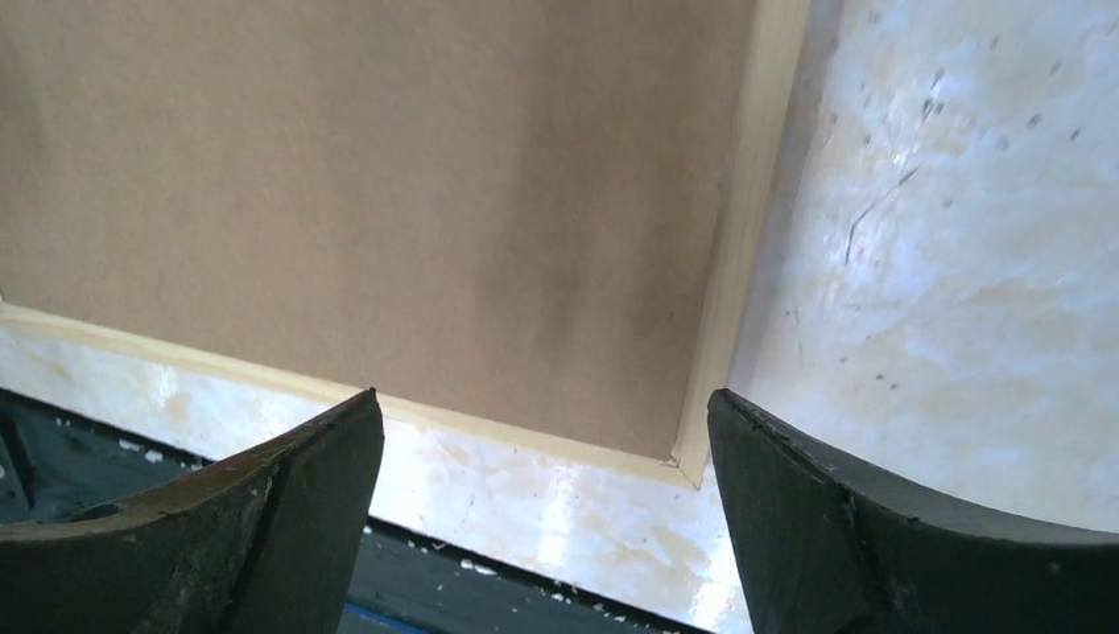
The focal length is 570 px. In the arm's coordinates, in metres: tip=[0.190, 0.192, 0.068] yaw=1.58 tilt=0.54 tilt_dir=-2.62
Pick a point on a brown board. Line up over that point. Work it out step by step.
Brown board: at (375, 192)
Where the gripper would land: (593, 318)
Gap right in the picture ≈ -0.079 m
Gap up in the picture ≈ 0.040 m
Picture right, in the arm's axes = (cos(yaw), sin(yaw)) = (cos(1.58), sin(1.58)) = (-0.009, 1.000)
Picture up, in the arm's axes = (-sin(yaw), cos(yaw)) = (-1.000, -0.009)
Move = gap right × picture right + gap up × picture up = -0.079 × (-0.009, 1.000) + 0.040 × (-1.000, -0.009) = (-0.039, -0.079) m
Target = tip + move = (0.190, 0.192) + (-0.039, -0.079) = (0.151, 0.113) m
Length of the move = √((-0.039)² + (-0.079)²) = 0.088 m
Lined up already (within 0.02 m)? 0.088 ≥ 0.02, so no
